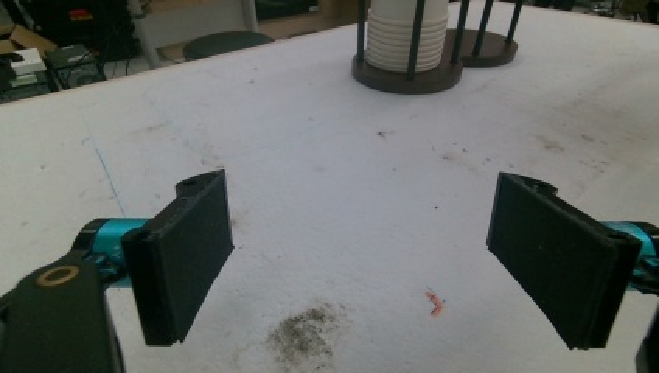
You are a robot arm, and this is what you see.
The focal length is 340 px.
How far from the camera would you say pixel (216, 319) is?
~13.6 centimetres.

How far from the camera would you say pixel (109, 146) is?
~24.1 centimetres.

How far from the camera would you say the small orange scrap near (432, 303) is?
~14.0 centimetres.

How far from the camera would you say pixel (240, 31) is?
~125.1 centimetres.

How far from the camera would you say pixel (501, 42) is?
~37.5 centimetres.

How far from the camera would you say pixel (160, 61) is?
~163.8 centimetres.

